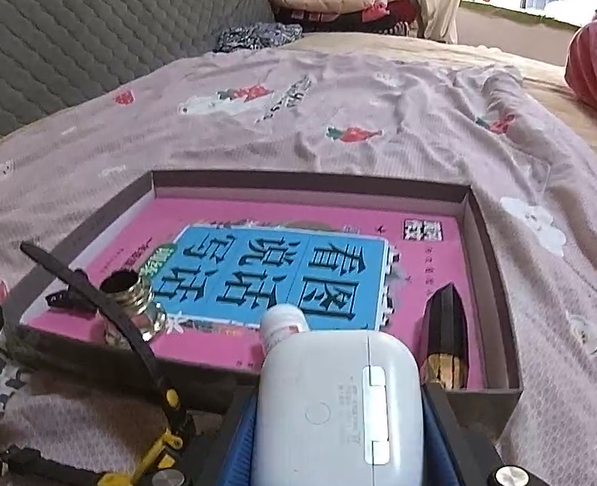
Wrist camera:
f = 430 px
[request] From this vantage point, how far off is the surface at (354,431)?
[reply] 3.6 inches
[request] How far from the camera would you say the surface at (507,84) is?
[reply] 27.3 inches
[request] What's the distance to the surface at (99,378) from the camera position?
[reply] 8.5 inches
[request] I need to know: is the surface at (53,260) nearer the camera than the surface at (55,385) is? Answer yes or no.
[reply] yes
